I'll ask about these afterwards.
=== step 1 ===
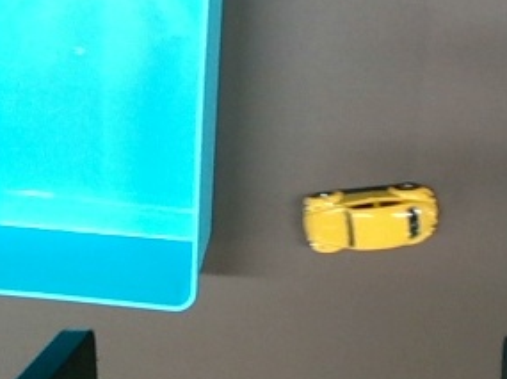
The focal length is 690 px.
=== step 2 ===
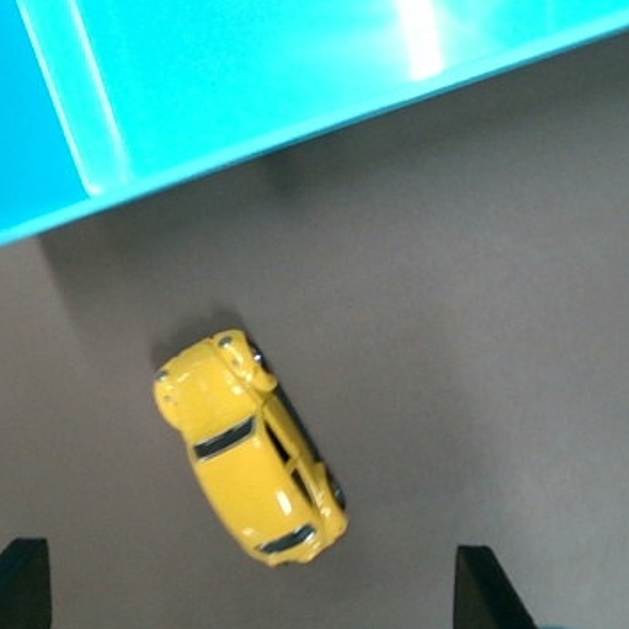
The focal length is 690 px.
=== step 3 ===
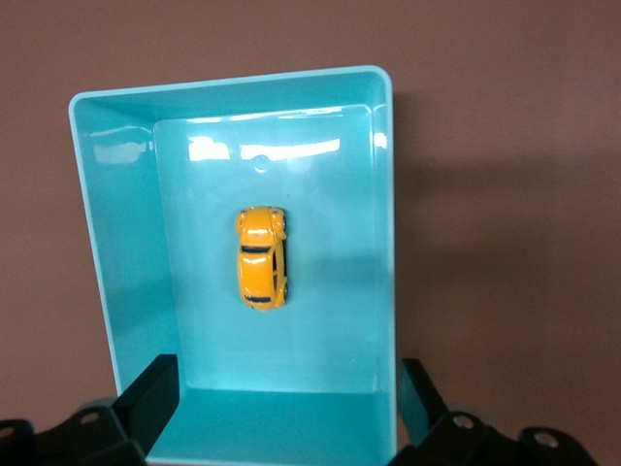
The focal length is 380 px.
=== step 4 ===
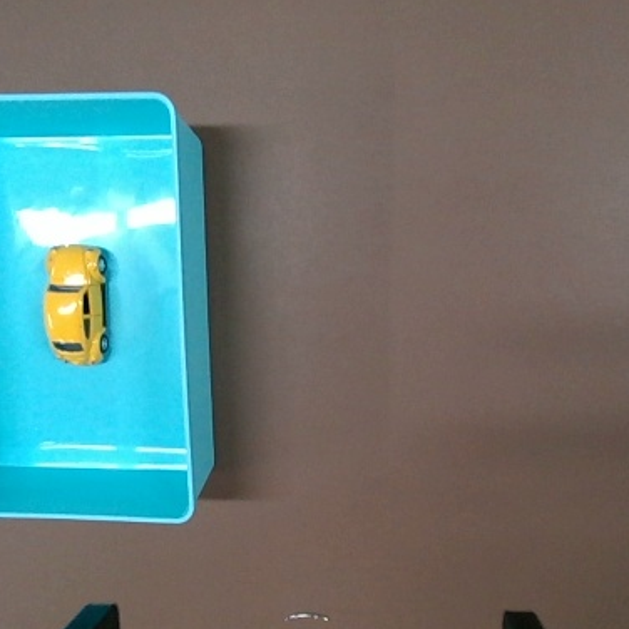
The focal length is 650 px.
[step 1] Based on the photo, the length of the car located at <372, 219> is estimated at 4.3 inches.
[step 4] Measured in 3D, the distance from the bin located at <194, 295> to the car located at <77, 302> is 4.3 inches.
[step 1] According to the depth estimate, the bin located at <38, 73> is 21.6 inches from the camera.
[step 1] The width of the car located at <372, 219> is 1.9 inches.
